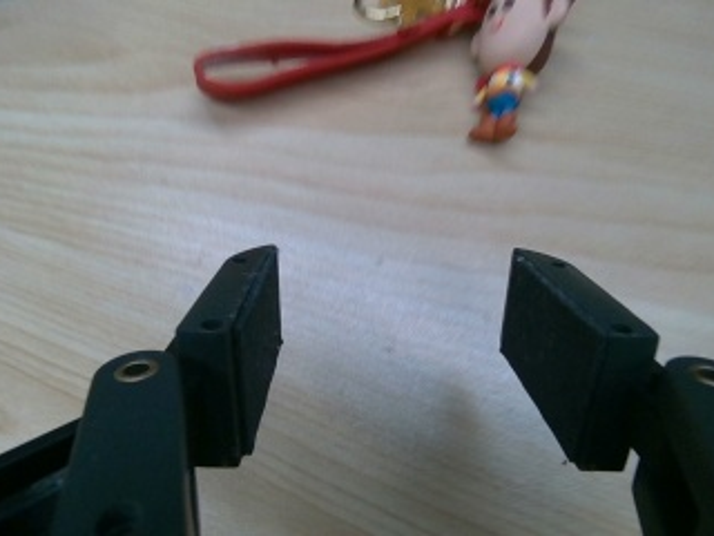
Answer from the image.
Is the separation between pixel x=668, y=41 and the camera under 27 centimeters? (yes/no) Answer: yes
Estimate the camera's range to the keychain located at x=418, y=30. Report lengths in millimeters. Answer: 173 millimeters, roughly.
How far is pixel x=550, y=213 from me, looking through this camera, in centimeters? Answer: It's 15.0 centimeters away.
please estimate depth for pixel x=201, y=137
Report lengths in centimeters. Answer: About 16.4 centimeters.
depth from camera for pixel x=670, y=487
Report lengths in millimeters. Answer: Estimated at 63 millimeters.
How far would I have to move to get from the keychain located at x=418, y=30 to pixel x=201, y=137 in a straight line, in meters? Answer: About 0.085 meters.
